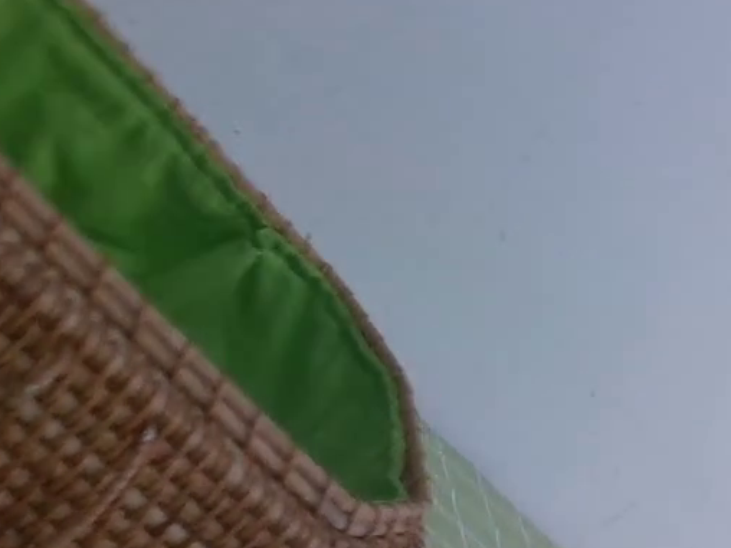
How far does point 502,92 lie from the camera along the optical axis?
2.418 feet

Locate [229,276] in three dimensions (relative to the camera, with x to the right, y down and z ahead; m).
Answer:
(-0.048, 0.001, 0.453)

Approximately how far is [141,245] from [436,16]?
31.7 centimetres

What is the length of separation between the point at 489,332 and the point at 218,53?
0.798ft

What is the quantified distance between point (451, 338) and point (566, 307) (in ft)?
0.24

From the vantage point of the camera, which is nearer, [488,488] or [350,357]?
[350,357]

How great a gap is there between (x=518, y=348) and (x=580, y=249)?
78 mm

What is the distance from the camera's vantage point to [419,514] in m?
0.38

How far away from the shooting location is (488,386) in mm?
833

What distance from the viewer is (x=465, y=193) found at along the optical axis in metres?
0.77

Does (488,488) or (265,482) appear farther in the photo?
(488,488)

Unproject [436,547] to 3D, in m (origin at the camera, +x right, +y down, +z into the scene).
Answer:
(0.040, 0.154, 0.731)

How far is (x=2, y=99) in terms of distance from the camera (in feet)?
1.39

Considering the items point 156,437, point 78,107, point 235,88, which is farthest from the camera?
point 235,88

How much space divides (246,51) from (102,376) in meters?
0.44

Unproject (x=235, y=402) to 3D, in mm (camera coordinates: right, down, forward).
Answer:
(-33, 32, 326)

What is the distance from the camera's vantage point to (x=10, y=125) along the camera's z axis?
0.43 m

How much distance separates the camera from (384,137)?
0.75 metres

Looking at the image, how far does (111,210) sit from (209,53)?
293mm

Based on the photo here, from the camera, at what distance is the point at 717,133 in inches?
29.60

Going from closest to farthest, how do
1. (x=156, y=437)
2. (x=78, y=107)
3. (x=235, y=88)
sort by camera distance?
(x=156, y=437)
(x=78, y=107)
(x=235, y=88)

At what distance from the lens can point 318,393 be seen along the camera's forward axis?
44.9 cm
